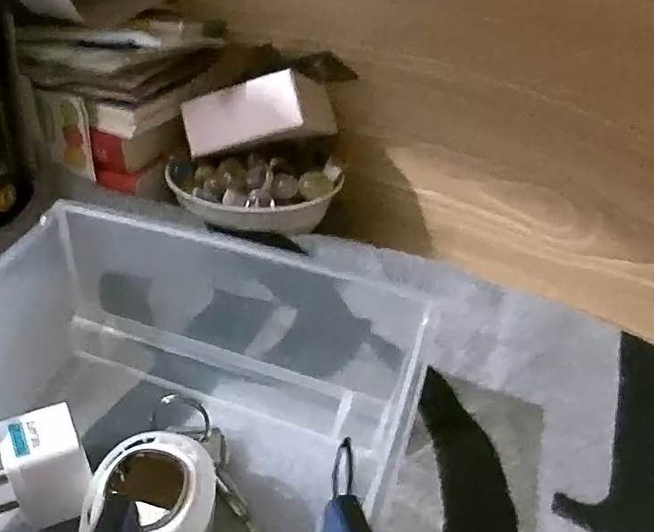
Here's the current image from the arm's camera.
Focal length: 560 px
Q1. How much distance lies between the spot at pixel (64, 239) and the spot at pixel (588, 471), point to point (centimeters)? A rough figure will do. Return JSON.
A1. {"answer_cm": 26}

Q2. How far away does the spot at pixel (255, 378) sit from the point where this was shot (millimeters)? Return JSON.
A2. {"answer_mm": 243}

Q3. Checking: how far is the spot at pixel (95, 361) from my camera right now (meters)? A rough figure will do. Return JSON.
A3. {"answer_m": 0.25}

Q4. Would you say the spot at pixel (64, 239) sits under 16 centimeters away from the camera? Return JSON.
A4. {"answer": false}

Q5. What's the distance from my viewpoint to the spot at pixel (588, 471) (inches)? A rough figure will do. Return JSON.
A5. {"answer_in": 9}

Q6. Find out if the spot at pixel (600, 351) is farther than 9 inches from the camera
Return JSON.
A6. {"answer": true}

